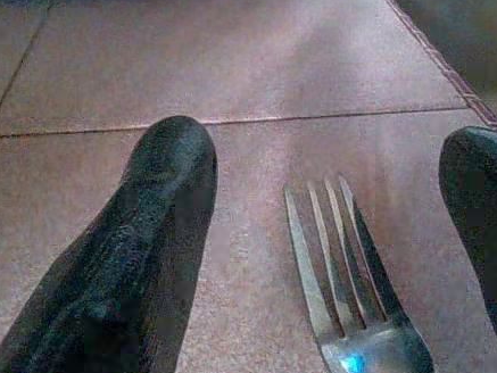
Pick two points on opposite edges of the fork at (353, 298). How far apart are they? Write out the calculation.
Actual size: about 2.5 cm
Edge pixels: (309, 320), (389, 281)
Apparent size = sqrt((389 - 309)^2 + (320 - 281)^2) = 89 px
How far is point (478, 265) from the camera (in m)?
0.090
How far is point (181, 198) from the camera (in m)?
0.074
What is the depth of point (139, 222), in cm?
6.4
